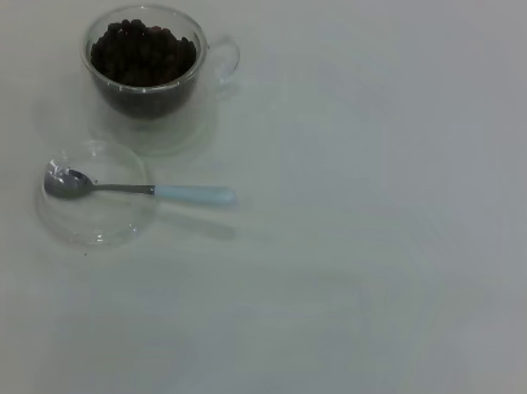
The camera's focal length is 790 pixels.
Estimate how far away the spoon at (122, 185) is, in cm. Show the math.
Physical span ≈ 13.6 cm
Edge pixels: (44, 183), (232, 190)
Span in the image = √((232 - 44)² + (190 - 183)²) = 188 px
Depth = focal length · physical span / span in the image = 790 · 13.6 / 188 = 57.1 cm
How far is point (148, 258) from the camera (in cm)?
54.3
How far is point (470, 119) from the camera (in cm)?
62.4
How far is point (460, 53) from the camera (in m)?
0.663
